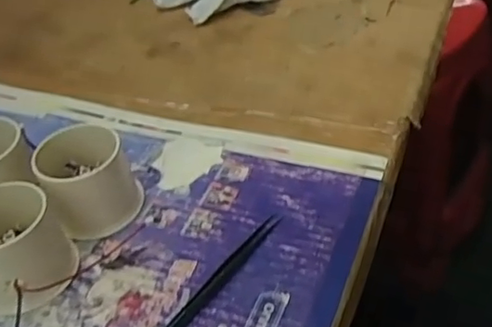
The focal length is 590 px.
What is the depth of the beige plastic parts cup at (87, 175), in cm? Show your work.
Opposite edges: (63, 128), (112, 234)
True span ≈ 7.3 cm
Span in pixels = sqrt((112 - 63)^2 + (234 - 128)^2) = 117 px
Depth = focal length * true span / span in pixels = 590 * 7.3 / 117 = 36.8 cm
